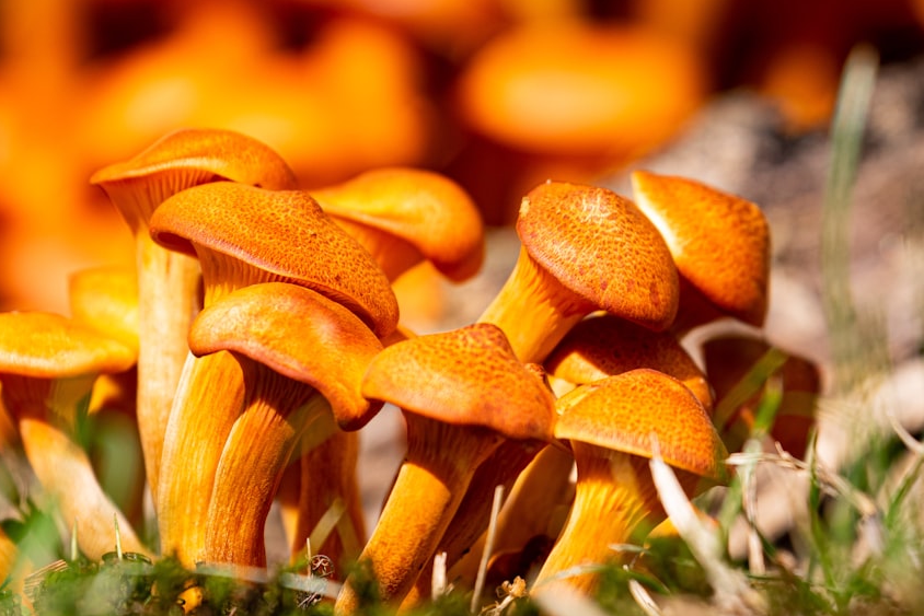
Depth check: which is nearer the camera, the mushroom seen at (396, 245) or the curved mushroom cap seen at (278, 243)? The curved mushroom cap
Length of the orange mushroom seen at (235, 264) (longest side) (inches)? 2.6 inches
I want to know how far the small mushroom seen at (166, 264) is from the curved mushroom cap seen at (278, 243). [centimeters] 5.4 centimeters
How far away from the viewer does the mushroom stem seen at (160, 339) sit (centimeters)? 31.5 centimeters
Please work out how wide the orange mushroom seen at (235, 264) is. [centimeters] 4.3 centimeters
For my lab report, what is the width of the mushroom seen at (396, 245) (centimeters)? 3.5 centimeters
